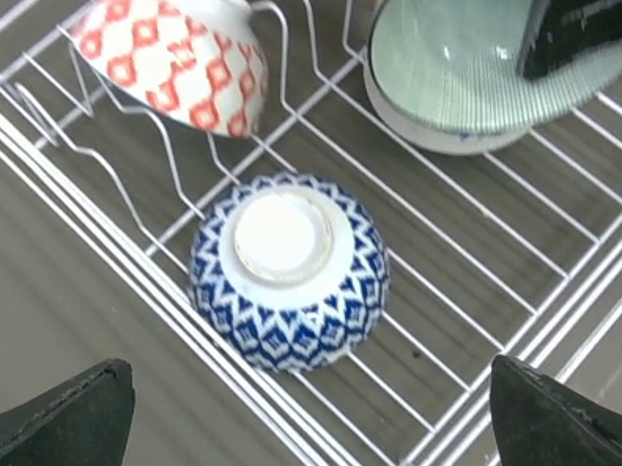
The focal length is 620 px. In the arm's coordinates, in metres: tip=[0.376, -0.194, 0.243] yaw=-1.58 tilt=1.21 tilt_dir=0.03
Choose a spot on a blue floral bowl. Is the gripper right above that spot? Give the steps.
Blue floral bowl: at (290, 268)
Going straight down, the gripper lands at: (346, 450)
Error right in the picture: about -0.023 m
Error up in the picture: about 0.082 m
Picture right, in the arm's axes = (cos(yaw), sin(yaw)) = (cos(-1.58), sin(-1.58)) = (-0.009, -1.000)
Picture up, in the arm's axes = (-sin(yaw), cos(yaw)) = (1.000, -0.009)
Move = error right * picture right + error up * picture up = -0.023 * (-0.009, -1.000) + 0.082 * (1.000, -0.009) = (0.082, 0.022) m
Goal = tip + move = (0.376, -0.194) + (0.082, 0.022) = (0.458, -0.172) m
Length of the move = sqrt(0.082^2 + 0.022^2) = 0.085 m
Lined up (within 0.02 m)? 0.085 >= 0.02, so no
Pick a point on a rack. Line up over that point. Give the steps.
Rack: at (525, 246)
Going straight down, the gripper lands at: (346, 450)
Error right in the picture: about 0.113 m
Error up in the picture: about 0.123 m
Picture right, in the arm's axes = (cos(yaw), sin(yaw)) = (cos(-1.58), sin(-1.58)) = (-0.009, -1.000)
Picture up, in the arm's axes = (-sin(yaw), cos(yaw)) = (1.000, -0.009)
Move = error right * picture right + error up * picture up = 0.113 * (-0.009, -1.000) + 0.123 * (1.000, -0.009) = (0.122, -0.114) m
Goal = tip + move = (0.376, -0.194) + (0.122, -0.114) = (0.498, -0.308) m
Length of the move = sqrt(0.122^2 + (-0.114)^2) = 0.167 m
Already lined up (within 0.02 m)? 0.167 >= 0.02, so no
